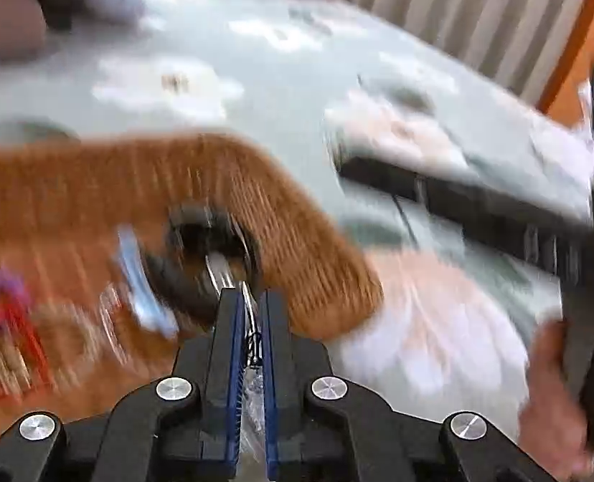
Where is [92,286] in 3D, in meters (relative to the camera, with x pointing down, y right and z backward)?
(0.030, -0.124, -0.250)

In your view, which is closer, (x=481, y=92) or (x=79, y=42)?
(x=79, y=42)

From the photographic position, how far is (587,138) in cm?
66.0

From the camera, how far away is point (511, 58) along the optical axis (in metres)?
1.477

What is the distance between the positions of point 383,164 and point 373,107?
50.4cm

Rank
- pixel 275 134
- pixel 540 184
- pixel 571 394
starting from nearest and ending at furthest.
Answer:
pixel 571 394 < pixel 275 134 < pixel 540 184

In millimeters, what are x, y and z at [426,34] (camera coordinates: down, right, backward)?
(-875, 579, -1710)

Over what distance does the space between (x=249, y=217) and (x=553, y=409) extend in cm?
23.3

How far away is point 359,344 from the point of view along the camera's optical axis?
0.295 meters

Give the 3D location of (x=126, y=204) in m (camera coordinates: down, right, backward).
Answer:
(-0.024, -0.120, -0.297)

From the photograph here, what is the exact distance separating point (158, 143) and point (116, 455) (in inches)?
10.37

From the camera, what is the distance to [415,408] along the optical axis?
0.267m

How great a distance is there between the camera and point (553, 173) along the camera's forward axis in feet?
2.152

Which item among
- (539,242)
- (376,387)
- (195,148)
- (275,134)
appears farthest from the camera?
(275,134)

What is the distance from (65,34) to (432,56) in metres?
0.935

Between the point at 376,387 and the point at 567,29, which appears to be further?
the point at 567,29

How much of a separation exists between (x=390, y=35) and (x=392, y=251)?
0.987 metres

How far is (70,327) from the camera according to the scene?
21.7cm

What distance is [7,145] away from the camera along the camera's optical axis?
333mm

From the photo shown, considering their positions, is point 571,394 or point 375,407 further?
point 571,394

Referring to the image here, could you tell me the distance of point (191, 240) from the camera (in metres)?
0.264

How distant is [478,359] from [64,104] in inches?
18.27

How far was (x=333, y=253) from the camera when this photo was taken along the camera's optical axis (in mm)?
269
